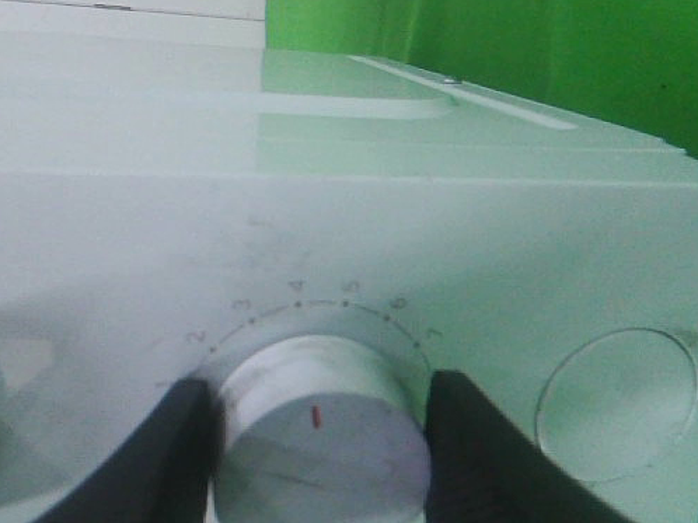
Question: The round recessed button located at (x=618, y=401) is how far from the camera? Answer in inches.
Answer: Around 5.5 in

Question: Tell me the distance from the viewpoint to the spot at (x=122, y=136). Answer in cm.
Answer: Around 12.7 cm

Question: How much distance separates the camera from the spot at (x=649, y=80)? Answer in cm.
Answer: Around 19.7 cm

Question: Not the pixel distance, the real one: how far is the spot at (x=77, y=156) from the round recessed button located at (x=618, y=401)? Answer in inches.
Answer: Around 4.3 in

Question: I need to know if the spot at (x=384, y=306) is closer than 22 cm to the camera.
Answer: Yes

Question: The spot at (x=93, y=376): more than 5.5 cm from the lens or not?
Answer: Yes

